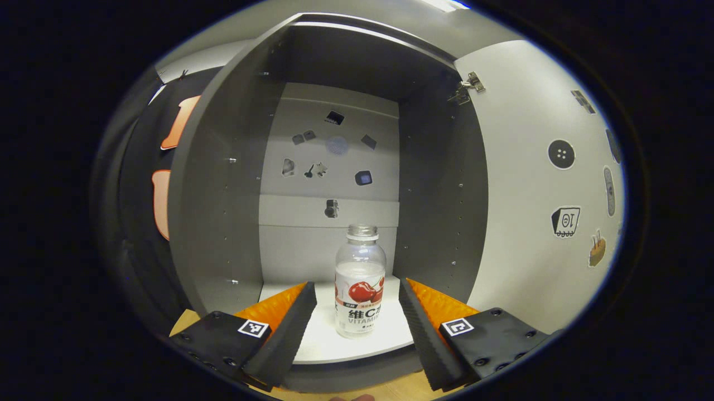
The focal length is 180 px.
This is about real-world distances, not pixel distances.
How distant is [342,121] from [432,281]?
1.669 ft

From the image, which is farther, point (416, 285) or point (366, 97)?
point (366, 97)

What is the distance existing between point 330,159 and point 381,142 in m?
0.16

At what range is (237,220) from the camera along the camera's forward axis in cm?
21.4

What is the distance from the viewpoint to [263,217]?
14.48 inches

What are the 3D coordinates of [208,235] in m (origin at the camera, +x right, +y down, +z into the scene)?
(-0.141, 0.034, 0.121)

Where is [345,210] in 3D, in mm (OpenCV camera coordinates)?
(-36, 20, 440)

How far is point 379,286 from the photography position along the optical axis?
0.673 feet

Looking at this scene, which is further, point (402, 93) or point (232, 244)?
point (402, 93)

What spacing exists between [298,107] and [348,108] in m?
0.15

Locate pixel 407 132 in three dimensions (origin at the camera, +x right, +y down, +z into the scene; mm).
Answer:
(137, -235, 473)

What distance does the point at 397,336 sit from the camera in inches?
8.03

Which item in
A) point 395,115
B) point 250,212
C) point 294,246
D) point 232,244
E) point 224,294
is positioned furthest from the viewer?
point 395,115

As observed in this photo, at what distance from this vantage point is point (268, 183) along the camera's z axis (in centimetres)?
38.3

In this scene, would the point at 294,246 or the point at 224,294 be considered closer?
the point at 224,294

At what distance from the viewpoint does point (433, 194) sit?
36.9 centimetres

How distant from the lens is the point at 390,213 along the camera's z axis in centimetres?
48.3

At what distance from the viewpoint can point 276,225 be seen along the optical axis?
380 millimetres

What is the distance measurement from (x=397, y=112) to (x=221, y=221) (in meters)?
0.58

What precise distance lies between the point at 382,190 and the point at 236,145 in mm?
380

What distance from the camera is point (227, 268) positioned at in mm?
157

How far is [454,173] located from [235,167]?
0.37 meters

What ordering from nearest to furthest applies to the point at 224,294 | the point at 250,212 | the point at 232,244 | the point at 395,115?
the point at 224,294, the point at 232,244, the point at 250,212, the point at 395,115
